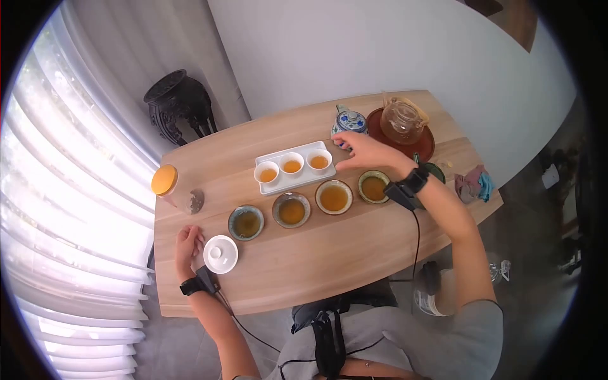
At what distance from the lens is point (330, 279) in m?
0.400

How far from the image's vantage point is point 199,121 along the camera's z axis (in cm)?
94.0

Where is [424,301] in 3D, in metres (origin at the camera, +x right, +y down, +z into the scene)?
(0.716, 0.618, 0.765)

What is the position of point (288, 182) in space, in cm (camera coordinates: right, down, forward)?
(-1.8, -1.8, 51.1)

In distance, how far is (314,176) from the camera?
51.0 cm

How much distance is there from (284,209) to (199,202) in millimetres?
252

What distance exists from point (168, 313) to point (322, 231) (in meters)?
0.508

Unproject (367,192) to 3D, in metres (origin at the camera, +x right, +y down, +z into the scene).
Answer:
(0.175, 0.006, 0.446)

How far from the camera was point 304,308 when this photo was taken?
1.670 ft

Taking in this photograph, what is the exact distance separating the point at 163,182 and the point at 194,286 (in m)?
0.259

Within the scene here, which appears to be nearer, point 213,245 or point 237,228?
point 213,245

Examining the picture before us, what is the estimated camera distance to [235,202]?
0.533m

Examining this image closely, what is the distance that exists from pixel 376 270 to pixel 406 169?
24.2 cm

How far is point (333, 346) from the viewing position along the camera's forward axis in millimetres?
195

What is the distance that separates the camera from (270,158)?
527 mm

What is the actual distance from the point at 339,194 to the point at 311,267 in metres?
0.181

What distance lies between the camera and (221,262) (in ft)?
1.325

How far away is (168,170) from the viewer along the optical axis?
1.305 feet

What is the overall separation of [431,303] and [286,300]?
0.833 metres
